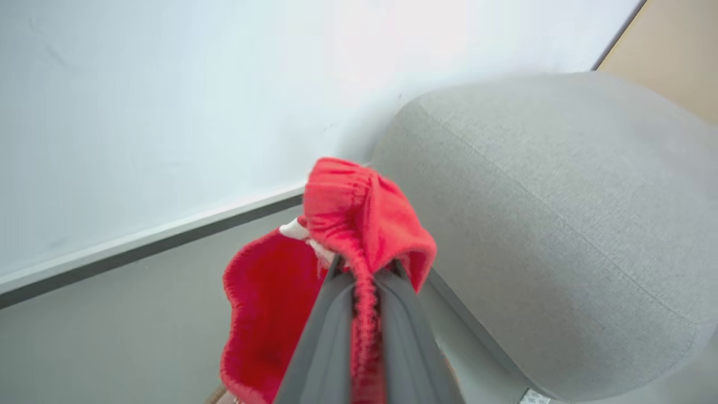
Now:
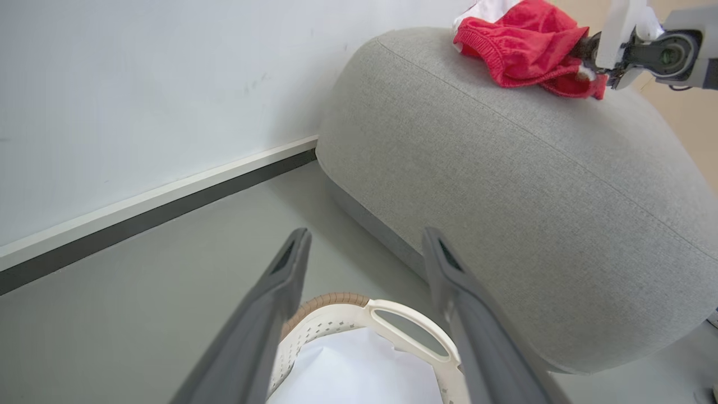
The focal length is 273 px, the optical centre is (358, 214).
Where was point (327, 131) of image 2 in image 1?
[375, 166]
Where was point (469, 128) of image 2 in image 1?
[475, 179]
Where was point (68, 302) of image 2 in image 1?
[189, 266]
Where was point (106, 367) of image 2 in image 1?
[207, 312]
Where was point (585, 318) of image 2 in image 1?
[560, 348]
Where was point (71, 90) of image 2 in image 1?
[212, 137]
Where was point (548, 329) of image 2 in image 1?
[532, 352]
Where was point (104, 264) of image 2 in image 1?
[213, 245]
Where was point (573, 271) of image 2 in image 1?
[549, 305]
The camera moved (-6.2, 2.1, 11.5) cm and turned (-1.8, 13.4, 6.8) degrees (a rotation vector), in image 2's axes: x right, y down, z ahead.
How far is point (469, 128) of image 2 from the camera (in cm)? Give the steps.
Match in image 1: (475, 179)
Lens distortion: small
With the camera's turn undone = (475, 179) rotated by (1.8, -13.4, -6.8) degrees = (401, 164)
Parallax in x = 401 - 469 = -68 px
Pixels from centre = 401 - 358 = 43 px
Depth = (focal length * move right - pixels from centre * move ahead) / parallax = (273 * (-6.2) - 43 * 11.5) / (-68) = (-1692.6 - 494.5) / (-68) = -2187.1 / (-68) = 32.2 cm
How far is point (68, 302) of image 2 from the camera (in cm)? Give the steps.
Match in image 1: (189, 266)
Lens distortion: too large to triangulate
Depth ~ 32.5 cm
